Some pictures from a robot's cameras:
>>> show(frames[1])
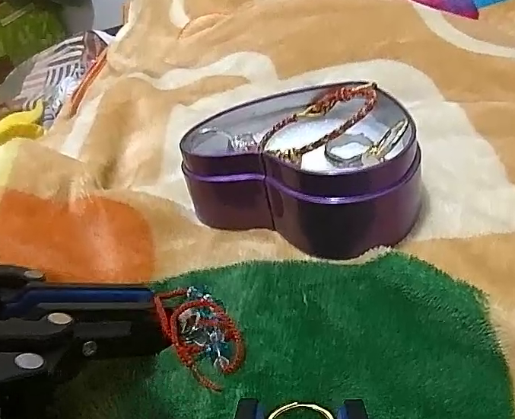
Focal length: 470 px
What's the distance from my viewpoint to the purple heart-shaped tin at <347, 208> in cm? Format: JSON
{"estimate_cm": 15.5}
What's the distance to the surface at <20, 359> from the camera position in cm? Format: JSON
{"estimate_cm": 9.8}
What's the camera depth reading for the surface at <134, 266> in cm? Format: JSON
{"estimate_cm": 18.9}
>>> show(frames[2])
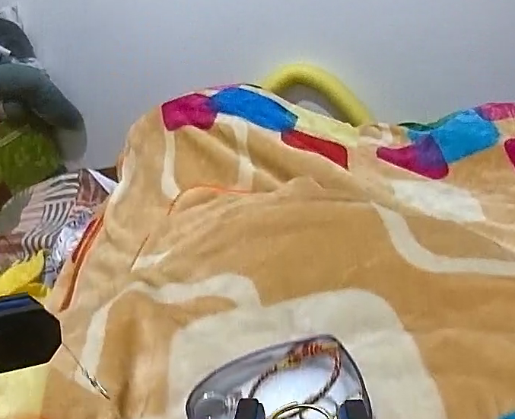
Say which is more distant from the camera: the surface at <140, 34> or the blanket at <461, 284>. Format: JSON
{"estimate": "surface at <140, 34>"}
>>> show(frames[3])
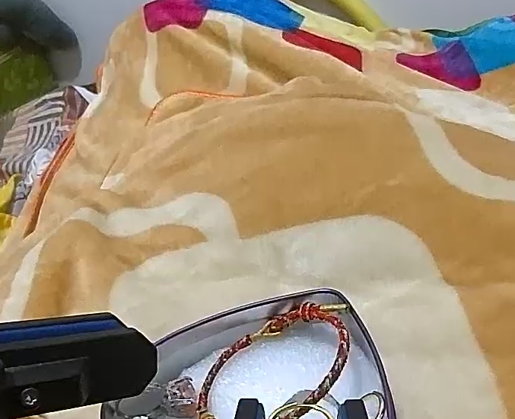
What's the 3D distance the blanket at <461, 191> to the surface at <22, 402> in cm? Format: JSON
{"estimate_cm": 22.1}
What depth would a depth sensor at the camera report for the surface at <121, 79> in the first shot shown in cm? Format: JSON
{"estimate_cm": 33.6}
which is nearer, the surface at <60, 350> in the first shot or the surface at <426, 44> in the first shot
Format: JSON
{"estimate": "surface at <60, 350> in the first shot"}
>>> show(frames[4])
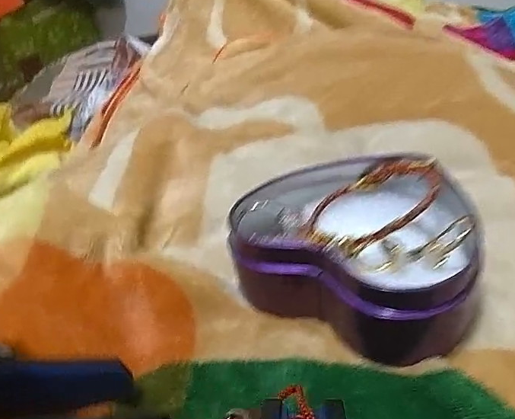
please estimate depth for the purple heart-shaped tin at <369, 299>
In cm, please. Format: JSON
{"estimate_cm": 14.5}
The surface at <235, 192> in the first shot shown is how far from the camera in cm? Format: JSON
{"estimate_cm": 18.5}
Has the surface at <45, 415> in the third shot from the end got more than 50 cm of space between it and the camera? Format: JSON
{"estimate": false}
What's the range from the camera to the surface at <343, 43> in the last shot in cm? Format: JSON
{"estimate_cm": 33.7}
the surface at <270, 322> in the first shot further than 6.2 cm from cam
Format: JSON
{"estimate": true}
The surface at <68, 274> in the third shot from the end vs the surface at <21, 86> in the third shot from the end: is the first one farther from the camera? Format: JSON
{"estimate": false}
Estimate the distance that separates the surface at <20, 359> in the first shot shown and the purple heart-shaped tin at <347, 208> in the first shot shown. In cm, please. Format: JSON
{"estimate_cm": 11.0}
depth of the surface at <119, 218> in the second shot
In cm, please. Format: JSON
{"estimate_cm": 67.1}
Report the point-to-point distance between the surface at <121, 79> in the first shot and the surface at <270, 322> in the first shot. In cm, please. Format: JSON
{"estimate_cm": 25.5}
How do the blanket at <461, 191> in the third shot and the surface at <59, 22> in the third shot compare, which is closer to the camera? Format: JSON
{"estimate": "blanket at <461, 191> in the third shot"}
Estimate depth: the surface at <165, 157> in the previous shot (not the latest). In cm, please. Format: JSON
{"estimate_cm": 32.0}
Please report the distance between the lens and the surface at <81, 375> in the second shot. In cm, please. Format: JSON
{"estimate_cm": 30.3}
